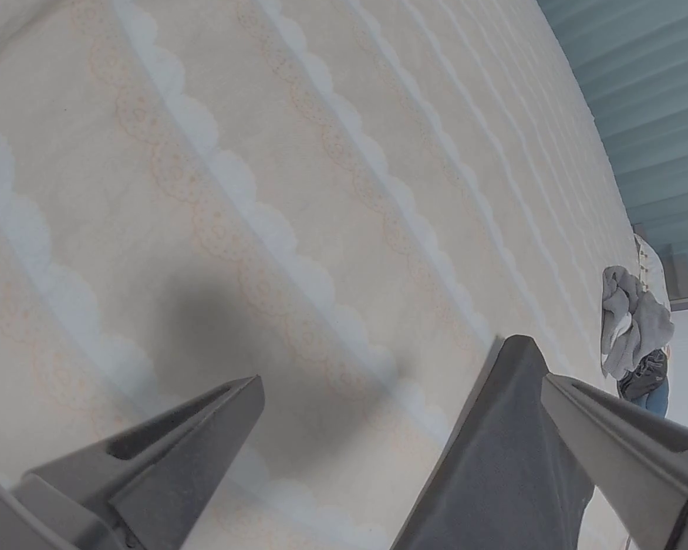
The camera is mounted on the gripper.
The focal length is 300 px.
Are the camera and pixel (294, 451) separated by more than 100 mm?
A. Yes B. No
A
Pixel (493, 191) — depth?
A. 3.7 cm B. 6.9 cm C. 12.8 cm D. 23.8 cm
D
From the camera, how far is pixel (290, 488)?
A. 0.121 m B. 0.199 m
A
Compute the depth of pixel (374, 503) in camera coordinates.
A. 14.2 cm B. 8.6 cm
A
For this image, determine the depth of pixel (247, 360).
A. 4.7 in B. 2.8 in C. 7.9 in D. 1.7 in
A
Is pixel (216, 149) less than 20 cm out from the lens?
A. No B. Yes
B
